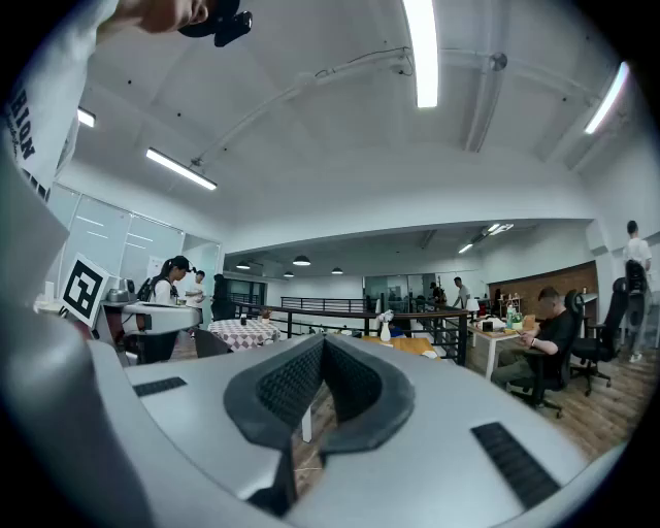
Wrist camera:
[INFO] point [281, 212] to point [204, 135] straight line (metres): 2.1
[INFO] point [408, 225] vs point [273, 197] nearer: point [408, 225]
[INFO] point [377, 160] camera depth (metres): 2.4
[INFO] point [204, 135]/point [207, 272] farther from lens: point [207, 272]
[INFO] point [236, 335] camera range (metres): 1.6
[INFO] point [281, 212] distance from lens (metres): 3.1
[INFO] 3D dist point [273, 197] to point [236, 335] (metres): 2.9
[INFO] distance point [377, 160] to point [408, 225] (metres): 1.4
